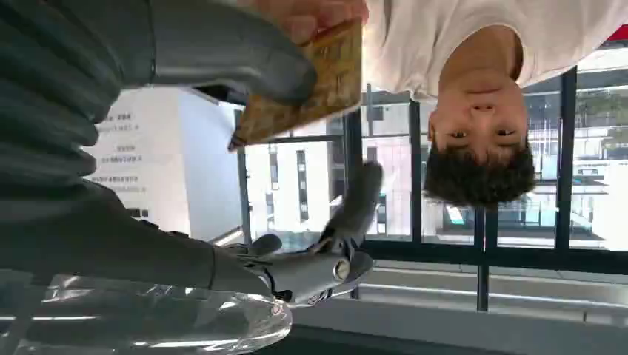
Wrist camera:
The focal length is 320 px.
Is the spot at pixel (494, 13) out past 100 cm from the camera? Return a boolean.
false

